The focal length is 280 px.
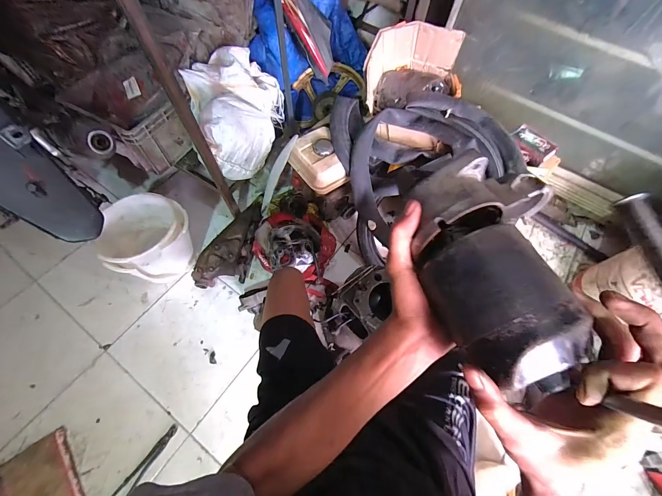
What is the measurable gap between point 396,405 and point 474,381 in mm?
299

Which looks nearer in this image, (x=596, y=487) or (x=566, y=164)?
(x=596, y=487)

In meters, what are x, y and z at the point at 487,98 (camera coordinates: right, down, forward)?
(0.610, -0.580, 1.103)

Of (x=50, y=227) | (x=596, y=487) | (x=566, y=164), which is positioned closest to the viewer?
(x=50, y=227)

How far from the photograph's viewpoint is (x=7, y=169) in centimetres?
53.1

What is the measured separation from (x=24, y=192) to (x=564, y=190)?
65.68 inches

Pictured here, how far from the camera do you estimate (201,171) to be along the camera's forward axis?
1053 mm

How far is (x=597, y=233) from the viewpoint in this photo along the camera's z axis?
1.171m

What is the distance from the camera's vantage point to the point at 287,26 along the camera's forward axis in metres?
0.952

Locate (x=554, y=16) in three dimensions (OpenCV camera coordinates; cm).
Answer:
(68.7, -71.2, 87.2)

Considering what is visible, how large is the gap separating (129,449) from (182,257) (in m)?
0.565

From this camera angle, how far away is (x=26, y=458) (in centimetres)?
77.5

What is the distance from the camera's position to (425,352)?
0.255 meters

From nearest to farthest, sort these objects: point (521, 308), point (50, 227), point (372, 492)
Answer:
point (521, 308) → point (372, 492) → point (50, 227)

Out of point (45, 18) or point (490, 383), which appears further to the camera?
point (45, 18)

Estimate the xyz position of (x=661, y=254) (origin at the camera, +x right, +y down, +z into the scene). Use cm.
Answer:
(13.8, 0.3, 11.8)

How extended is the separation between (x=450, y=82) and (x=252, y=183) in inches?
32.62

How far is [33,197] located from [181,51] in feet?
2.037

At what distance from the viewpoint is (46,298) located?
0.982 meters

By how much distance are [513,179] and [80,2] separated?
52.51 inches

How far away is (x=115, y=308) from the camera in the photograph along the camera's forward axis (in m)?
0.987

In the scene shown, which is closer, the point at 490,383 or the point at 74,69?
the point at 490,383

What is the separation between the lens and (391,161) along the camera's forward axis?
0.939 metres
